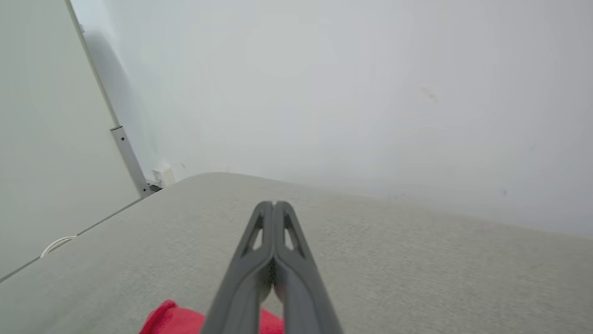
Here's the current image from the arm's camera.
Find the distance between the spot at [368, 286] and the camera. No need to be exact.
As far as I can tell, the spot at [368, 286] is 27 cm from the camera.

What is the direct line distance between the spot at [354, 245] and the spot at [353, 75]? No need to be exact.
The actual distance between the spot at [354, 245] and the spot at [353, 75] is close to 41 cm.

What's the distance from my viewpoint to the spot at [476, 92]? No need to be exact.
From the viewpoint of this photo, the spot at [476, 92] is 52 cm away.

How far is the spot at [409, 147] from me, looking through this camera? No need to be exact.
The spot at [409, 147] lies at roughly 63 cm from the camera.

Farther one, the spot at [233, 128] or the spot at [353, 75]?
In terms of distance to the camera, between the spot at [233, 128] and the spot at [353, 75] the larger belongs to the spot at [233, 128].

Let me know the depth of the spot at [354, 245]. No need to be exact.
Along the camera's viewing axis, the spot at [354, 245] is 34 cm out.

What's the distance to the spot at [428, 297] from the camera position? No need to be exact.
In this image, the depth of the spot at [428, 297] is roughly 25 cm.

How far apart are the spot at [409, 147] and the spot at [476, 92] in real space, point to point? No need to be exact.
Going straight from the spot at [409, 147] to the spot at [476, 92] covers 15 cm.

